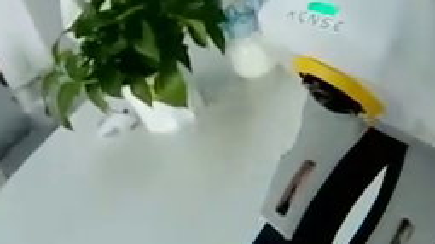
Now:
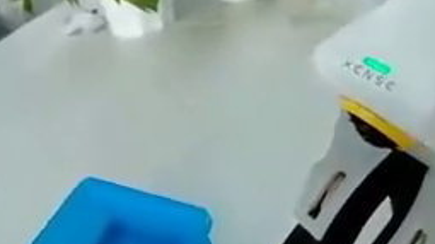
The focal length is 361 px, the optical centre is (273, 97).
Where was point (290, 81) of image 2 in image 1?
hidden
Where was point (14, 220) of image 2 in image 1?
out of view
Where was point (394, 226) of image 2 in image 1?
moved
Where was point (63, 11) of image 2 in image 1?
[96, 115]
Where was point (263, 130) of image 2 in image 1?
hidden
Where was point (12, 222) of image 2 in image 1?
out of view
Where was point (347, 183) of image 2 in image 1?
moved
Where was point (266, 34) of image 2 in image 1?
[291, 107]
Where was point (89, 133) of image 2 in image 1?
[156, 234]
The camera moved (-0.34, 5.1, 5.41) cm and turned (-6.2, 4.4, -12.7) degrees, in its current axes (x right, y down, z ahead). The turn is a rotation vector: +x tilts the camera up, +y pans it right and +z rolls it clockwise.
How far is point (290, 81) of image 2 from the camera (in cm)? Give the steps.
In image 1: hidden, so can't triangulate
Depth by eye: about 45.0 cm
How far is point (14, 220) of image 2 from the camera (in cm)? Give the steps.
In image 1: out of view, so can't triangulate
Depth by eye: about 29.1 cm
